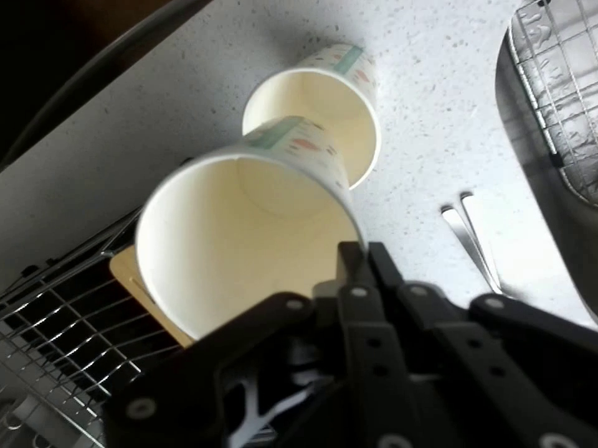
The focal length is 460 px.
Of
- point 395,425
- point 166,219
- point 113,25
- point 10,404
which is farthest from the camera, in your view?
point 113,25

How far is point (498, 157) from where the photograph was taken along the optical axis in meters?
0.374

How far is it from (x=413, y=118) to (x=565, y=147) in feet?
1.031

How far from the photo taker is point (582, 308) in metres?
0.436

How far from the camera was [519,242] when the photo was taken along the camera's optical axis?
413 millimetres

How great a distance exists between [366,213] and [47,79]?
1.218m

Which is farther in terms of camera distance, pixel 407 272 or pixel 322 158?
pixel 407 272

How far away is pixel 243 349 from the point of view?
10.2 centimetres

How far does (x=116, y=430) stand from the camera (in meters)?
0.078

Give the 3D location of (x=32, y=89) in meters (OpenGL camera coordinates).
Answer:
(-0.733, 0.370, -1.226)

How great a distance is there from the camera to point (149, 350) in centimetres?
51.8

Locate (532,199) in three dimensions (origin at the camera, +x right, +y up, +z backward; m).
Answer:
(0.192, 0.020, -0.388)

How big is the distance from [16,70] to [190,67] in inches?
41.78

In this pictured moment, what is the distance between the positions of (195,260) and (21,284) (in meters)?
0.461

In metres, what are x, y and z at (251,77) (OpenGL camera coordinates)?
(-0.040, 0.125, -0.389)

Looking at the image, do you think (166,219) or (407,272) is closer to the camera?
(166,219)

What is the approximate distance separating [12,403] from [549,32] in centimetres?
107.6

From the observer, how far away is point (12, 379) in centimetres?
83.4

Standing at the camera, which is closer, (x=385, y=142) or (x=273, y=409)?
(x=273, y=409)

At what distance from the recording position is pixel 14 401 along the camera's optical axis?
2.920ft

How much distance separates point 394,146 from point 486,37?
104 mm

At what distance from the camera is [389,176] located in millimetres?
408

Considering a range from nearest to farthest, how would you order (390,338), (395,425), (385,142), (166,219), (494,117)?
1. (395,425)
2. (390,338)
3. (166,219)
4. (494,117)
5. (385,142)
